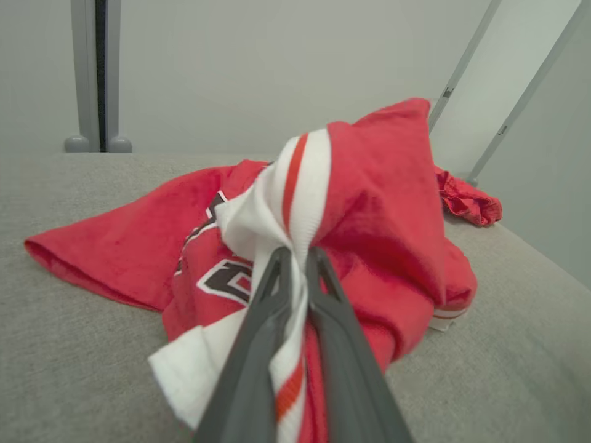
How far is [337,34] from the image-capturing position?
0.71 metres

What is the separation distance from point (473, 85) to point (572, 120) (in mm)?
328

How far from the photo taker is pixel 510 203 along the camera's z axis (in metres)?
0.85

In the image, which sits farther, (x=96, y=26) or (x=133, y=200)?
(x=96, y=26)

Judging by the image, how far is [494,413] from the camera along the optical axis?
18.8 cm

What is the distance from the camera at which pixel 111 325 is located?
147 millimetres

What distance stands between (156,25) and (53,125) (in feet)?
0.81

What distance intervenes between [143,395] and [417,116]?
17.3cm

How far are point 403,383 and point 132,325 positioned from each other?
0.16 metres

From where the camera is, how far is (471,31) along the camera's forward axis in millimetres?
947

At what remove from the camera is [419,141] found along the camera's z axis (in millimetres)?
126

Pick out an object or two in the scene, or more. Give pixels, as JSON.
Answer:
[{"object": "garment", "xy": [343, 203]}]

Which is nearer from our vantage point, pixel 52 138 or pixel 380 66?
pixel 52 138

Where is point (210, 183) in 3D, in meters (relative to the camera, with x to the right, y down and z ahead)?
(-0.064, -0.029, 0.231)

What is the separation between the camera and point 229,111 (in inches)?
27.09

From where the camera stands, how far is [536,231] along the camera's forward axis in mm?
793

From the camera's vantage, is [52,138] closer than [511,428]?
No

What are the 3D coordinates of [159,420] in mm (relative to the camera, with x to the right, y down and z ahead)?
(-57, 84, 122)
